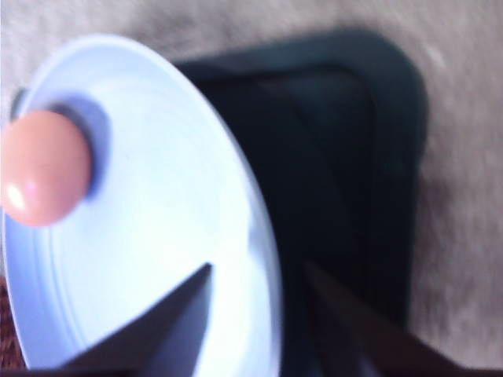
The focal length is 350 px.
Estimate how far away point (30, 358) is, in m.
0.206
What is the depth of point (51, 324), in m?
0.213
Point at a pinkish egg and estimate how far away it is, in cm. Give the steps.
Pixel: (38, 168)
Edges: (46, 110), (46, 225)
Size in the image = 225 − 110 = 115 px
True size ≈ 5.1 cm
Distance = focal length × true size / size in the image = 350 × 5.1 / 115 = 15.5 cm
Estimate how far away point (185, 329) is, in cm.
8.6
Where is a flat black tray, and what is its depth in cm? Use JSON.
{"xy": [354, 156], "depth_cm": 10.6}
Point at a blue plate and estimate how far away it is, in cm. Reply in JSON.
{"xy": [173, 211], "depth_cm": 14.7}
